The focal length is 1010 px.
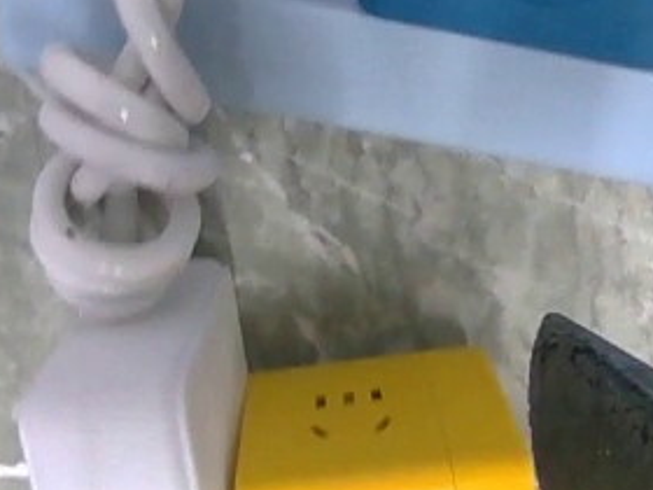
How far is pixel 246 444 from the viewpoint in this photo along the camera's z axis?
0.702 ft

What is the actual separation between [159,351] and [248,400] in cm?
5.6

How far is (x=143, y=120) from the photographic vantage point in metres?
0.166

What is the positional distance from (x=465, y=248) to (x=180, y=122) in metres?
0.100

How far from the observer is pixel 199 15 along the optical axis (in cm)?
18.6

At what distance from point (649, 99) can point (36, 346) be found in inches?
6.08

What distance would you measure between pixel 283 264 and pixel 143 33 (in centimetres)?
9.8

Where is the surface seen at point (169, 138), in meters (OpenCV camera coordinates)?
(-0.027, -0.018, 0.170)

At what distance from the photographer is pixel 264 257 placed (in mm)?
248

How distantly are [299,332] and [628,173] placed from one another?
9.0cm

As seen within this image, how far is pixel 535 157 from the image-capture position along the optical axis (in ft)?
0.674

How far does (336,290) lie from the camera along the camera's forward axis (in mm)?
251

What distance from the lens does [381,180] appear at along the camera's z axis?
24.5 centimetres

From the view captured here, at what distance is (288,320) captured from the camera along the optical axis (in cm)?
25.2

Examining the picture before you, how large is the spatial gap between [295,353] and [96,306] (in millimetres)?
77

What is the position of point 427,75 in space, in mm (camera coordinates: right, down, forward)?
(19, -32, 192)

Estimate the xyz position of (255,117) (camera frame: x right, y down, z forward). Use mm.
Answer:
(-17, -30, 238)

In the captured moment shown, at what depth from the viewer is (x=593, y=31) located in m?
0.180
